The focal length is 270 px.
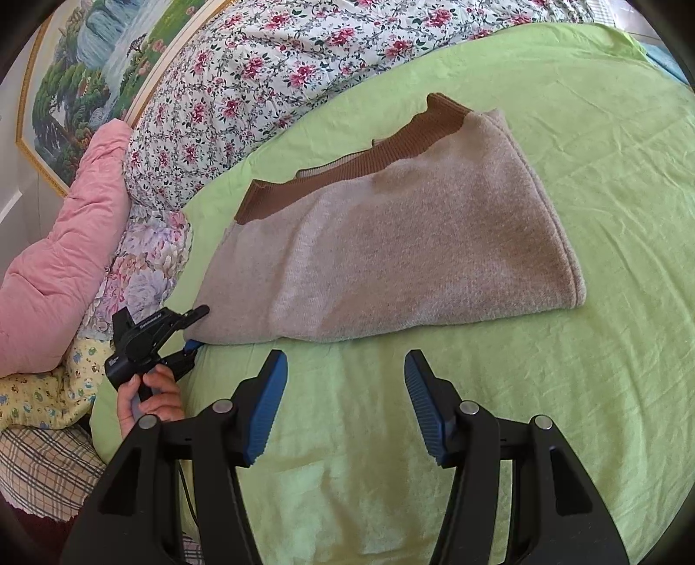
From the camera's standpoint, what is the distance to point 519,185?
0.151 meters

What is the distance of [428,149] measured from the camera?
0.872ft

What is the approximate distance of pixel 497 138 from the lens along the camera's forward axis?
0.184 metres

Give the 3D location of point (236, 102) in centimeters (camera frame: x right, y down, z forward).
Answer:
(-23.4, -39.3, 43.9)

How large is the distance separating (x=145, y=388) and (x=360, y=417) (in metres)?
0.271

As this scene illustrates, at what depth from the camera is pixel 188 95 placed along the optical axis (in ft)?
1.356

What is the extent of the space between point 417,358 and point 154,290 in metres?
0.754

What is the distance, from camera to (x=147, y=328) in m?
0.260

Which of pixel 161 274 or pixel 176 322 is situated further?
pixel 161 274

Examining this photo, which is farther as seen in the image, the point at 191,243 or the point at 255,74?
the point at 191,243

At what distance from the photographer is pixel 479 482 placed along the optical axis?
45mm

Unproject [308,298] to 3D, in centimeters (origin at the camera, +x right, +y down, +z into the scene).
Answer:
(-3.4, 1.3, 25.1)

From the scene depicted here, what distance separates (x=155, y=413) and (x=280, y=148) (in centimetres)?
53.4

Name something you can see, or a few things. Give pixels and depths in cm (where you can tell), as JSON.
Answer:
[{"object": "floral quilt", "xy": [282, 73], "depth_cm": 38.5}, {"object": "folded beige knit garment", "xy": [391, 243], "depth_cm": 22.3}, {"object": "brown ribbed hem", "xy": [347, 167]}, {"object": "pink pillow", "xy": [60, 265]}, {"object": "green sheet", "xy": [586, 412]}]

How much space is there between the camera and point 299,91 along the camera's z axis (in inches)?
16.32

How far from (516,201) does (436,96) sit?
227 mm

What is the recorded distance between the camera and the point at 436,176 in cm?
21.6

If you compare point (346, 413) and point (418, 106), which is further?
point (418, 106)
